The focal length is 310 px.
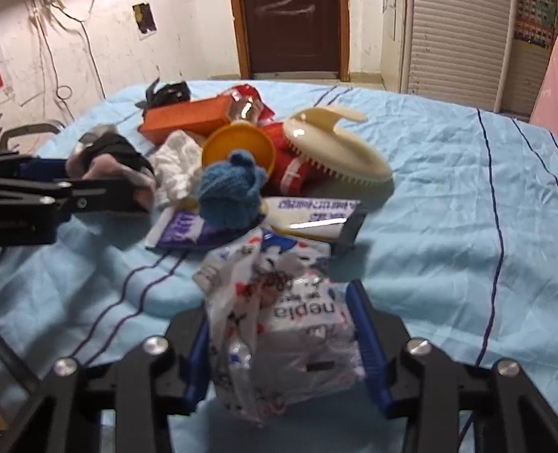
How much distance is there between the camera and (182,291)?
142mm

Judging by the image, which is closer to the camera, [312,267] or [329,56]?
[312,267]

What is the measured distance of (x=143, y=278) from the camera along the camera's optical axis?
148mm

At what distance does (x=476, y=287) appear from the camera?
0.132 metres

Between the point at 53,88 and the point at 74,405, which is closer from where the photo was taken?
the point at 74,405

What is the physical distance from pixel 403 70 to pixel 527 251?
6.248ft

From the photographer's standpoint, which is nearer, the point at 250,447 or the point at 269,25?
the point at 250,447

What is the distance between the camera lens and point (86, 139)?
7.20 inches

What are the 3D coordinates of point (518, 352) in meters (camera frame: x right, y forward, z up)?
(0.108, 0.103, -0.059)

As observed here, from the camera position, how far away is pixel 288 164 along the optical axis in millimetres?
183

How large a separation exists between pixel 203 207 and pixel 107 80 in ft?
4.880

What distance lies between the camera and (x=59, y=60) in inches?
34.45

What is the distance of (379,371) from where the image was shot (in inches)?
2.85

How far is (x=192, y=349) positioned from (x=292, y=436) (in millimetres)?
54

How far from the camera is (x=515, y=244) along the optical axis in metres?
0.145

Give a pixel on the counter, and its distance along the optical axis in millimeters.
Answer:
(459,207), 175 millimeters

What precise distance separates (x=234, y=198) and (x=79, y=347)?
0.108 m

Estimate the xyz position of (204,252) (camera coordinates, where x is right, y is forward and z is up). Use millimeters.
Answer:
(-40, 163, -14)
